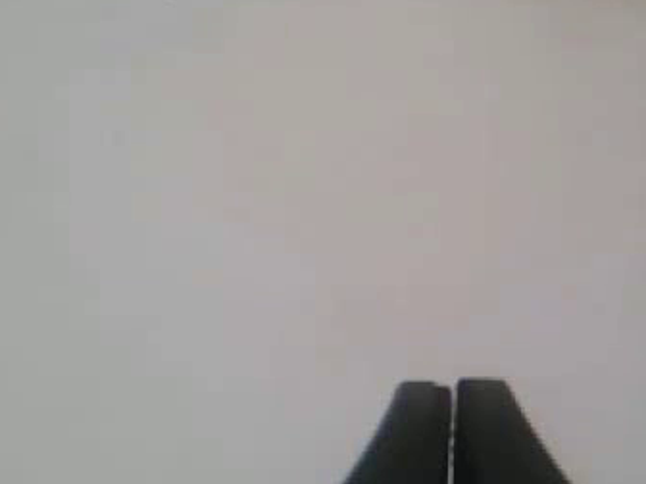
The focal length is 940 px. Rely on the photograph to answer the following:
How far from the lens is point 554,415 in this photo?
0.332 m

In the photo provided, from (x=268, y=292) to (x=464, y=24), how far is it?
29.6cm

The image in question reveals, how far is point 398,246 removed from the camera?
16.22 inches

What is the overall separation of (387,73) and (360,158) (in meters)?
0.097

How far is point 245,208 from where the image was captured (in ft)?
1.434

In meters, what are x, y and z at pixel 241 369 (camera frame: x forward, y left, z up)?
(0.354, 0.029, -0.046)

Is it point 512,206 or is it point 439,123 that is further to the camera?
point 439,123

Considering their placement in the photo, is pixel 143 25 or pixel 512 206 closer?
pixel 512 206

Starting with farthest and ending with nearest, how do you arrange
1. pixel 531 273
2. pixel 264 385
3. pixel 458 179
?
1. pixel 458 179
2. pixel 531 273
3. pixel 264 385

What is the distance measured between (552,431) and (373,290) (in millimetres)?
97

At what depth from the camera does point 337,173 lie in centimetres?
46.1

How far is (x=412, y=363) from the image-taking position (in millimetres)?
354

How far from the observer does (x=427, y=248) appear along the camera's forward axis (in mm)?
411

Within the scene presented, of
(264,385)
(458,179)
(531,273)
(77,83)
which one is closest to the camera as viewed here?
(264,385)

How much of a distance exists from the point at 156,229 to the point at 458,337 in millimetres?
144

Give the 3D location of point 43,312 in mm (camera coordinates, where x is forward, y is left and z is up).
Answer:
(382, 106, -26)

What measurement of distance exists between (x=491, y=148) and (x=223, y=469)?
9.17 inches

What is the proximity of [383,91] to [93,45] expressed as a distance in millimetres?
176

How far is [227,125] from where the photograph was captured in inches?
19.60

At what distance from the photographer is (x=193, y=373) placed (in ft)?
1.158

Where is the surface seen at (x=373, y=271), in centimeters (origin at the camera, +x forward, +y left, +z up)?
(39.9, -2.1, -1.3)

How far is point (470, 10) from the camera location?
62.8 cm

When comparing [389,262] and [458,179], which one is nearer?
[389,262]
